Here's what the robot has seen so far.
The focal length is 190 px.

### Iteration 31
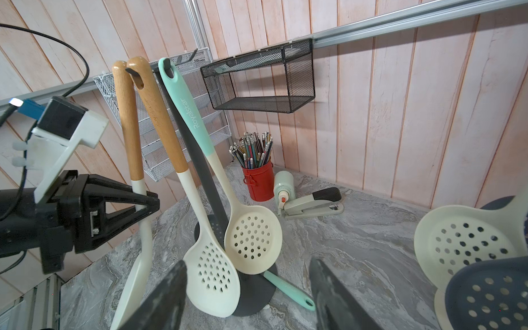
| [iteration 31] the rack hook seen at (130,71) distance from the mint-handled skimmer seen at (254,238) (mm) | 281 |
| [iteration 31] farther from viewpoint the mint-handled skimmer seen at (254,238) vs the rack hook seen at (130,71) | mint-handled skimmer |

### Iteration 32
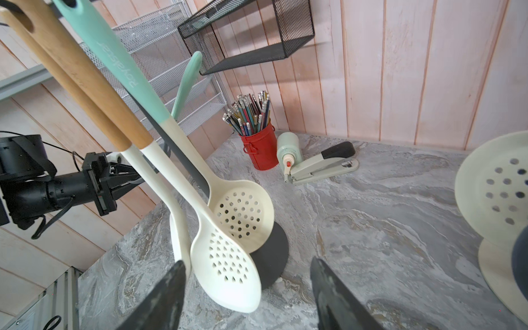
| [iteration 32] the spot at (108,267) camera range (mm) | 497 |
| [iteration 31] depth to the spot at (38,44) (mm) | 446 |

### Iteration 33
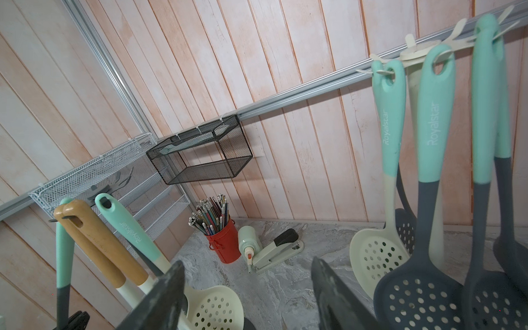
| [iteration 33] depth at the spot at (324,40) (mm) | 415 |
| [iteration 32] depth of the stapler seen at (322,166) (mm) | 450 |
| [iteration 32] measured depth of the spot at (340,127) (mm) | 564 |
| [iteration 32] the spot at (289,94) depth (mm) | 611 |
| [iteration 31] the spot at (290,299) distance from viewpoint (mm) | 372 |
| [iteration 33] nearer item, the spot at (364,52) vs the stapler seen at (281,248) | spot at (364,52) |
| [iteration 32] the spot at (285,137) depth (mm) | 479 |
